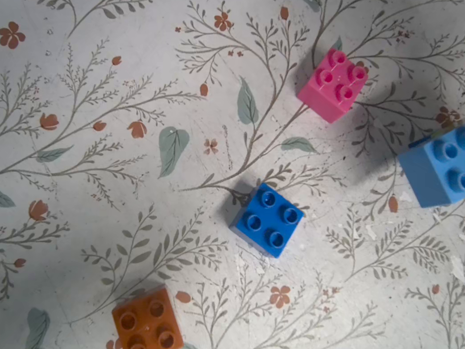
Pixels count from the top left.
Can you estimate how wide the loose pink brick at pixel (332, 85) actually is (meters)? -> Around 0.032 m, I'd say.
In this image, which is closer: the loose orange brick at pixel (147, 328) or the loose pink brick at pixel (332, 85)? -> That's the loose orange brick.
